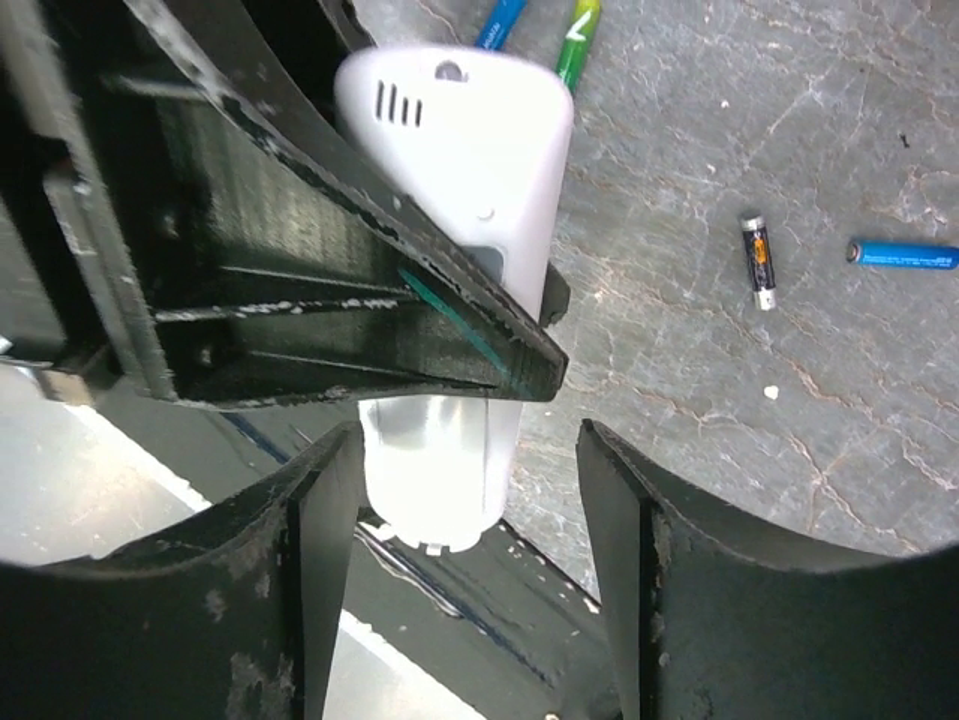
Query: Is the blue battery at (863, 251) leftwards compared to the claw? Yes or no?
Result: No
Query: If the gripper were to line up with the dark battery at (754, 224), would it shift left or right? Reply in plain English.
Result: To line up with the dark battery at (754, 224), the gripper must shift right.
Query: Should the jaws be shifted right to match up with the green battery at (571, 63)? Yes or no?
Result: Yes
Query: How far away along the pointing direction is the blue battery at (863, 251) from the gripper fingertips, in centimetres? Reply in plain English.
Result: In the pointing direction, the distance still to close between the jaws and the blue battery at (863, 251) is 11.3 centimetres.
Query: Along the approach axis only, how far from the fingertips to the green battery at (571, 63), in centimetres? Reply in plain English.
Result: Projected onto the approach axis, the distance from the fingertips to the green battery at (571, 63) comes to 16.6 centimetres.
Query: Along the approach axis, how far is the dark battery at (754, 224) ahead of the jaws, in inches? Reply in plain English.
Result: The forward offset of the dark battery at (754, 224) from the gripper's fingertips along the gripper's pointing direction is 4.9 inches.
